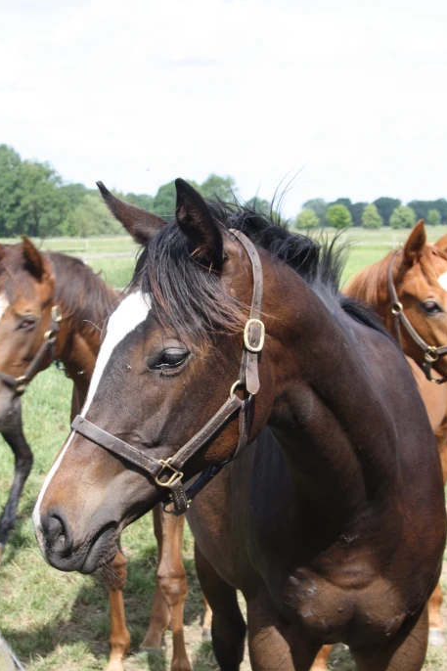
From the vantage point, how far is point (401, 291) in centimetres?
446

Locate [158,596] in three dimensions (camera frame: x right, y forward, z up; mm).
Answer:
(-397, 4565, -1604)

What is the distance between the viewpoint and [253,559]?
8.61 ft

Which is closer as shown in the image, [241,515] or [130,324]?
[130,324]

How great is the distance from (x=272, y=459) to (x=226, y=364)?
2.47 ft

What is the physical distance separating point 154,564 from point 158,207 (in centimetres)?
277

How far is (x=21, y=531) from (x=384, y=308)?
138 inches

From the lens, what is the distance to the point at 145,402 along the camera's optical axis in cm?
185

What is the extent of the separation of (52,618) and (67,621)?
0.11 meters

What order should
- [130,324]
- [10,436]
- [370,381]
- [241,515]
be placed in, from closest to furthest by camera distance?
[130,324] < [370,381] < [241,515] < [10,436]

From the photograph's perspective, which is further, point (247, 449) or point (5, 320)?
point (5, 320)

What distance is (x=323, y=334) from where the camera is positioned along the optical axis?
2.15 metres

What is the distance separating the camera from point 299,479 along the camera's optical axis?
7.51 ft

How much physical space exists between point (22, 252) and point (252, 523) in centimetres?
268

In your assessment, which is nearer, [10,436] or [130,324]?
[130,324]

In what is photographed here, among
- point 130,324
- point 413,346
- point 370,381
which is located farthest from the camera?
point 413,346

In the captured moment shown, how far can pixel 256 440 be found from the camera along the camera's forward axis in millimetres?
2782

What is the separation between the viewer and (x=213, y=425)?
1897 mm

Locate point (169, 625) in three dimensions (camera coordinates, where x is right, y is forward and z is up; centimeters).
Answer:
(-36, 493, -193)

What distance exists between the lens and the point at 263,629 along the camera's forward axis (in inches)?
100

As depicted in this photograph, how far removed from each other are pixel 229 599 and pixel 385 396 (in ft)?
5.44

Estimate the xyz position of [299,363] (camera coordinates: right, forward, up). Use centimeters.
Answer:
(21, 209, -8)

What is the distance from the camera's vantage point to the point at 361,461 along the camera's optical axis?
7.44ft
